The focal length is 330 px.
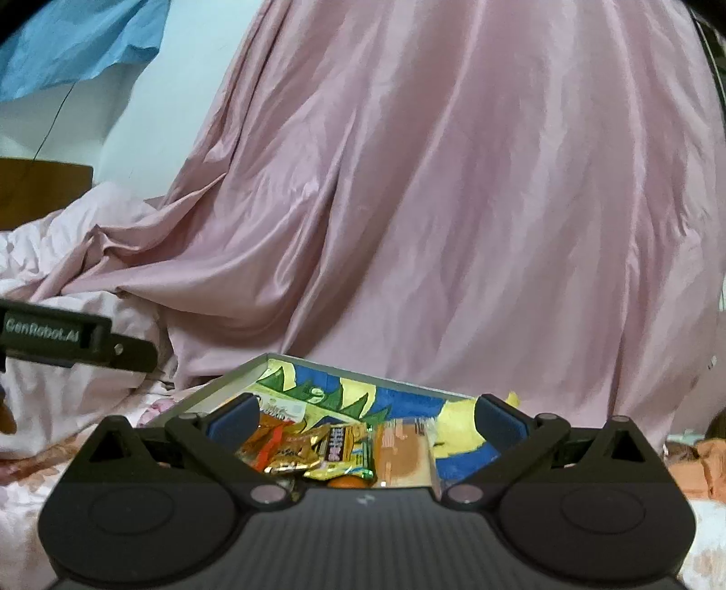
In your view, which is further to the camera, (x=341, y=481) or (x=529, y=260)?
(x=529, y=260)

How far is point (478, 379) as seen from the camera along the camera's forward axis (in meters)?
0.53

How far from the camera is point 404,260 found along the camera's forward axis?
0.57m

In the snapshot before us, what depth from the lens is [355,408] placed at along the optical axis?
16.84 inches

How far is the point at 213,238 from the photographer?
0.53 meters

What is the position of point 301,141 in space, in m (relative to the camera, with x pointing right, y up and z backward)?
(-0.117, 0.306, -0.531)

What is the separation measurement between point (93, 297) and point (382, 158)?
467 millimetres

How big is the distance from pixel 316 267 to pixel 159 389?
0.32 meters

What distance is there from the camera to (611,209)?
429 mm

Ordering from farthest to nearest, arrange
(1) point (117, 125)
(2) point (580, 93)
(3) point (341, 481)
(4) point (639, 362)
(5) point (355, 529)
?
(1) point (117, 125), (4) point (639, 362), (2) point (580, 93), (3) point (341, 481), (5) point (355, 529)

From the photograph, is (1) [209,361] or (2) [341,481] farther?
(1) [209,361]

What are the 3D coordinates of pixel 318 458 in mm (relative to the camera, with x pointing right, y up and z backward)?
(-41, -122, -265)

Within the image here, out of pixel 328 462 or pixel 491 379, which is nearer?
pixel 328 462

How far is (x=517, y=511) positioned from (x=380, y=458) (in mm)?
219

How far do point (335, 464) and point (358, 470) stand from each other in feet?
0.07

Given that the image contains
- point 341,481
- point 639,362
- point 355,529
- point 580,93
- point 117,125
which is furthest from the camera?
point 117,125

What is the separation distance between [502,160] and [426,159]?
0.15 m

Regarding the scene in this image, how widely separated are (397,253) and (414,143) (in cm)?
20.1

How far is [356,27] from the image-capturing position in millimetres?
491

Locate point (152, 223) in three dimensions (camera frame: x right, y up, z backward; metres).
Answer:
(-0.359, 0.153, -0.464)

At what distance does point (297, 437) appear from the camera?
1.001ft

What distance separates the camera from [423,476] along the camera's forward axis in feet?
0.74

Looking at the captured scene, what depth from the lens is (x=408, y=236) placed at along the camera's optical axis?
57.1 cm
